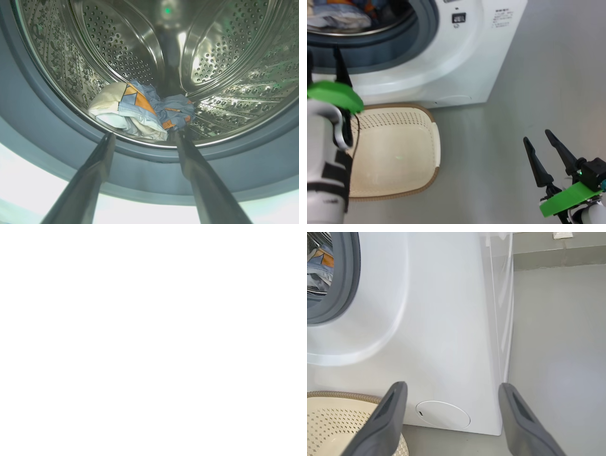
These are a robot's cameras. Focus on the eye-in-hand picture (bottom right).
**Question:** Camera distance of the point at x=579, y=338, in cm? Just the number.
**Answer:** 60.0

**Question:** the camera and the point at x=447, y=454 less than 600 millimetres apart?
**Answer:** Yes

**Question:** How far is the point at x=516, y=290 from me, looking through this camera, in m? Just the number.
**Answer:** 0.823

